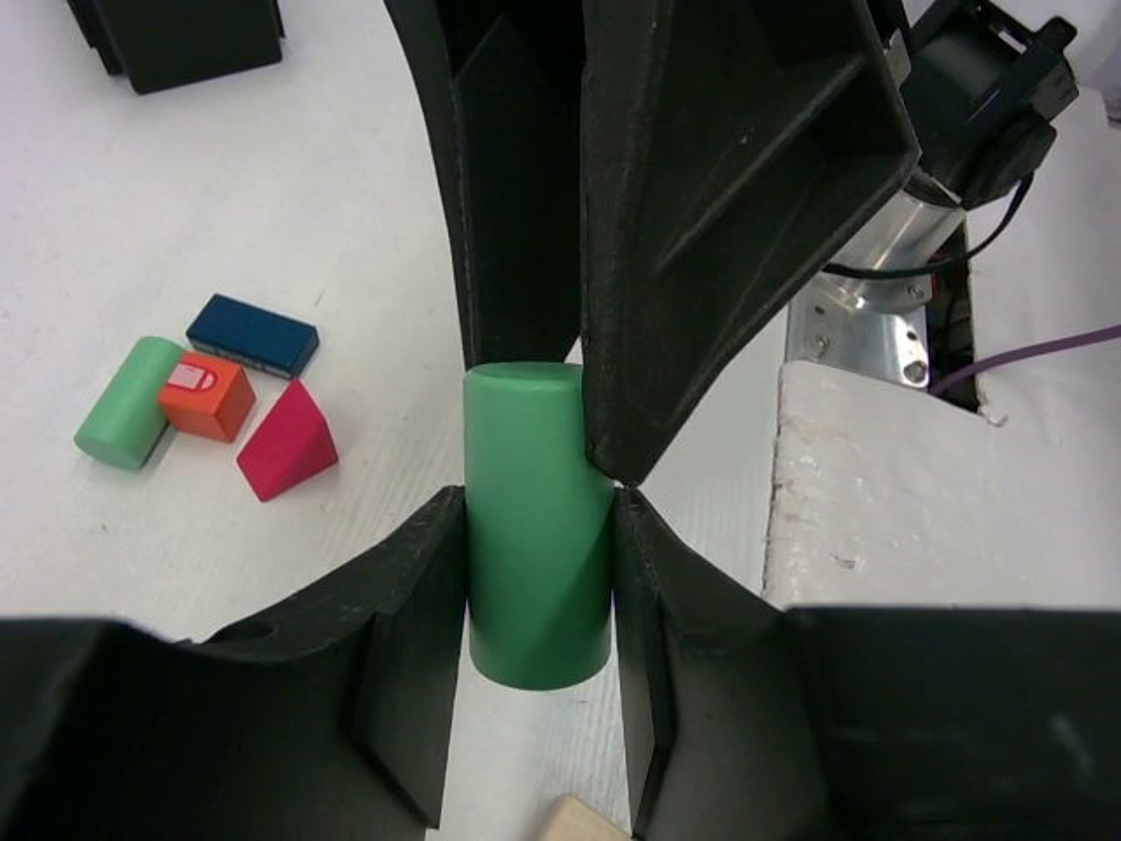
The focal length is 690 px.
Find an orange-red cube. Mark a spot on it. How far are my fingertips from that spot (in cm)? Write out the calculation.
Where the fingertips would meet: pixel (533, 538), depth ≈ 14.8 cm
Orange-red cube: pixel (207, 398), depth ≈ 32.1 cm
Ahead = object depth - fingertip depth = 32.1 - 14.8 = 17.3 cm
Right of the fingertips ≈ -16.4 cm
Down from the fingertips ≈ -3.7 cm
Straight-line distance = √(ahead² + right² + down²) = √(17.3² + (-16.4)² + (-3.7)²) = 24.1 cm
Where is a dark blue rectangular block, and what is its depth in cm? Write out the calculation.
Location: (247, 333)
Edge pixels: (197, 318), (308, 356)
Apparent size = √((308 - 197)² + (356 - 318)²) = 117 px
Physical size ≈ 6.3 cm
Distance from the camera = focal length × physical size / apparent size = 690 × 6.3 / 117 = 37.2 cm
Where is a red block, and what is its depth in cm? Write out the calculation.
Location: (289, 447)
Edge pixels: (267, 415), (302, 480)
Apparent size = √((302 - 267)² + (480 - 415)²) = 74 px
Physical size ≈ 3.6 cm
Distance from the camera = focal length × physical size / apparent size = 690 × 3.6 / 74 = 33.6 cm
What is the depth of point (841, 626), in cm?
3.4
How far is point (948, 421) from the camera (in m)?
0.41
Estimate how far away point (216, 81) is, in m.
0.48
